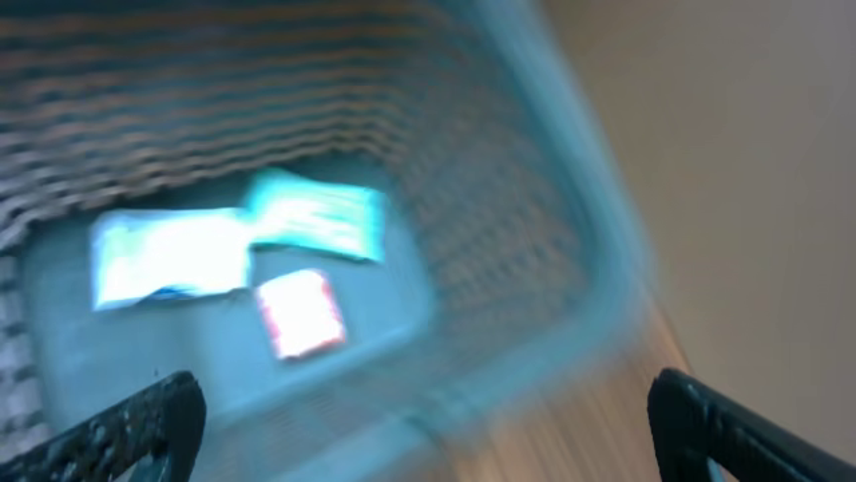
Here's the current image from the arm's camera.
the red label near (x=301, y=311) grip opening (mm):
70
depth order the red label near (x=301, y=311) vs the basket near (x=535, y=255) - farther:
red label
